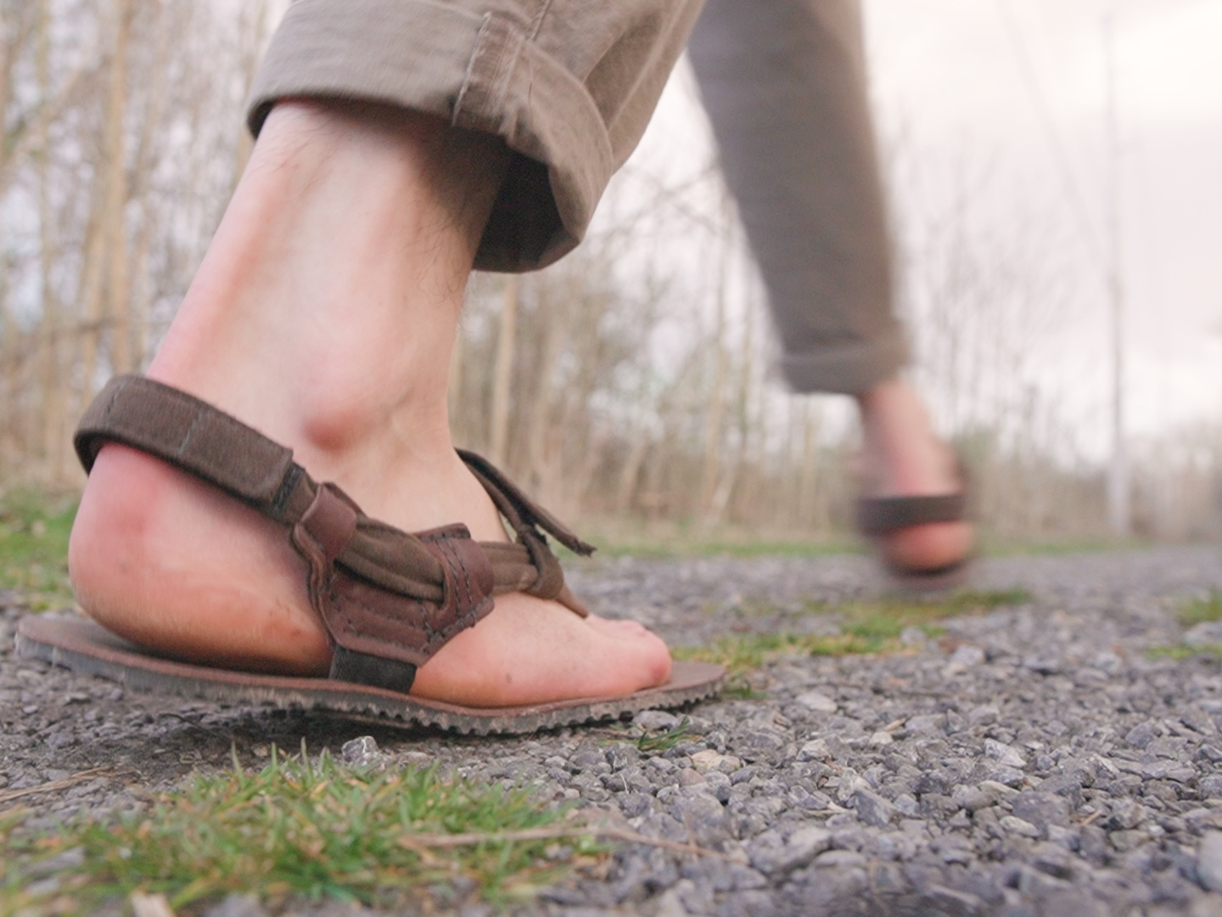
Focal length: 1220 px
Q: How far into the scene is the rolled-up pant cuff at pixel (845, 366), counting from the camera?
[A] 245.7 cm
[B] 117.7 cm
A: B
